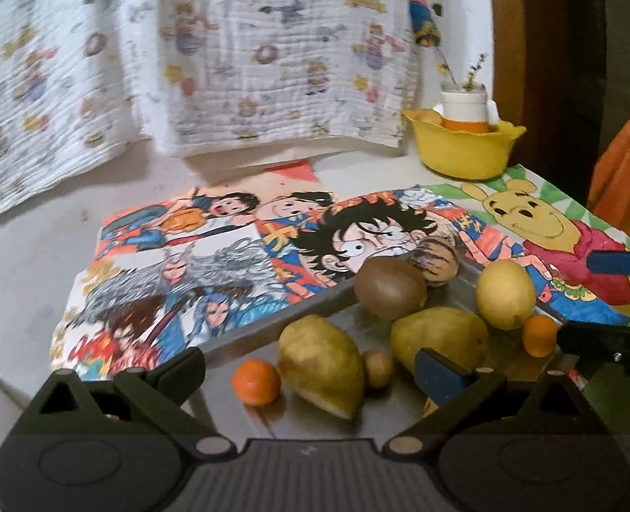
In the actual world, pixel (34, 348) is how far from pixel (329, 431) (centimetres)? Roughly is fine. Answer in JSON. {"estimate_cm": 77}
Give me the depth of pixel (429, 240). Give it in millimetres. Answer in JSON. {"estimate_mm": 295}
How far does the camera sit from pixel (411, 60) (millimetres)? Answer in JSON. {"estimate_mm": 501}
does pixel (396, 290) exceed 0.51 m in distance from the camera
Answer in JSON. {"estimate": false}
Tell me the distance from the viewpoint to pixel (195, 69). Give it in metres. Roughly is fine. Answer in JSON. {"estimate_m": 0.39}
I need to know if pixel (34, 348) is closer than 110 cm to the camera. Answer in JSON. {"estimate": true}
